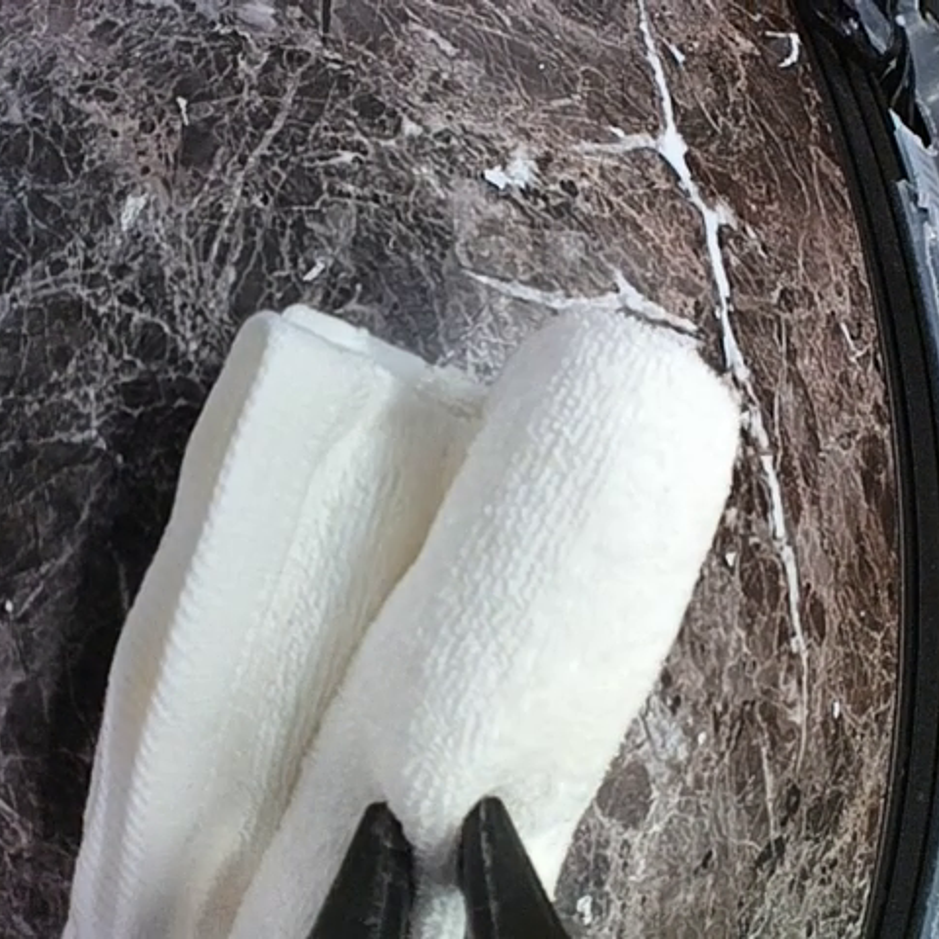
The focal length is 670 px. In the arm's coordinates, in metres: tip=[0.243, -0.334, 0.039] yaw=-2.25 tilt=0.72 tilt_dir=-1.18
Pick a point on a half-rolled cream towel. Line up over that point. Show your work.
Half-rolled cream towel: pixel (535, 589)
Spot straight below the gripper: (435, 827)
Offset right in the picture: about 0.005 m
Offset up in the picture: about 0.036 m
Picture right, in the arm's axes = (cos(yaw), sin(yaw)) = (cos(-2.25), sin(-2.25)) = (-0.628, -0.778)
Picture up, in the arm's axes = (-sin(yaw), cos(yaw)) = (0.778, -0.628)
Move = offset right * picture right + offset up * picture up = 0.005 * (-0.628, -0.778) + 0.036 * (0.778, -0.628) = (0.025, -0.026) m
Goal = tip + move = (0.243, -0.334) + (0.025, -0.026) = (0.268, -0.360) m
Length of the move = sqrt(0.025^2 + (-0.026)^2) = 0.036 m
Already lined up (within 0.02 m)? 0.036 >= 0.02, so no
